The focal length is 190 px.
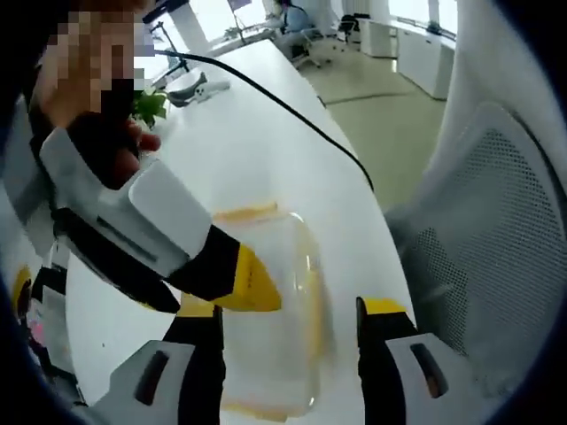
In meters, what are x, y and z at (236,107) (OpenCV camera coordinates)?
(-0.135, -0.274, 0.420)

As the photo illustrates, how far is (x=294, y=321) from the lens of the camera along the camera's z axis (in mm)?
175

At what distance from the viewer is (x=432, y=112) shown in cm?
138.5

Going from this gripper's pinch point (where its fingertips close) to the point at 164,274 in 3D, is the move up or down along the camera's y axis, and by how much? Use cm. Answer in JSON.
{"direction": "up", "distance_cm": 3.1}

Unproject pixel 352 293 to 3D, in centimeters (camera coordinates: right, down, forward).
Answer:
(6.7, 8.4, 17.6)

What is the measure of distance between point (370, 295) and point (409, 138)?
164.1cm

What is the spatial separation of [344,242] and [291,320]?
0.103 meters

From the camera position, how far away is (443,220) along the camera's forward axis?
0.142m

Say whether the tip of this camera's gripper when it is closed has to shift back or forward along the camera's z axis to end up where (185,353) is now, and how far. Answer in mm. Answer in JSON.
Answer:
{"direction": "back", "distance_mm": 76}

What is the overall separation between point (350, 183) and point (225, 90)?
0.559m

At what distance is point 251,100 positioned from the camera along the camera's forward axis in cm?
42.0

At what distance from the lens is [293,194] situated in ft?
0.818

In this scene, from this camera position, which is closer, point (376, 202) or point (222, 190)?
point (376, 202)

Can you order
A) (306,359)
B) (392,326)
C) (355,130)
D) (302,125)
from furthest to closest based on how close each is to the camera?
1. (355,130)
2. (302,125)
3. (306,359)
4. (392,326)

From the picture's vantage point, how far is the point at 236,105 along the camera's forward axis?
16.69 inches

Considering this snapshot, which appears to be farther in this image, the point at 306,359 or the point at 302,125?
the point at 302,125

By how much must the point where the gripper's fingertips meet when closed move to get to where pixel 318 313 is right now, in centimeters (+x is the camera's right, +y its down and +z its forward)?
(3.4, 5.4, 5.0)

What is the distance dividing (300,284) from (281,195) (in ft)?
0.394

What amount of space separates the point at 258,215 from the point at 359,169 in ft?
0.500

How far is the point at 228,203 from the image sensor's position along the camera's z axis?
0.269 metres

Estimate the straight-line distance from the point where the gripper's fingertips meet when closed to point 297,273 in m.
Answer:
0.078

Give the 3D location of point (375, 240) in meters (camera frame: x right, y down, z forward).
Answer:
(0.098, 0.031, 0.196)

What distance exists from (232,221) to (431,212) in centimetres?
24.6

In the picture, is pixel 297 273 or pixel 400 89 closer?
pixel 297 273

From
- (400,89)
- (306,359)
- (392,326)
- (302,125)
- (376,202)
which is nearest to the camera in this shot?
(392,326)

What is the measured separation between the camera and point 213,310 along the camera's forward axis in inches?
3.36

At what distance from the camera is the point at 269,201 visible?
0.829 ft
